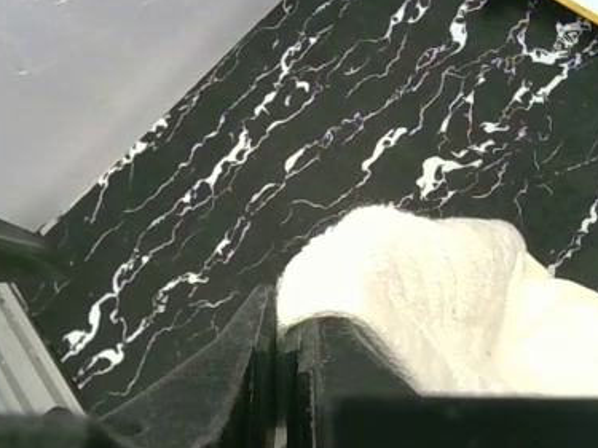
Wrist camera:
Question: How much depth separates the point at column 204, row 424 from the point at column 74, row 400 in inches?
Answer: 21.7

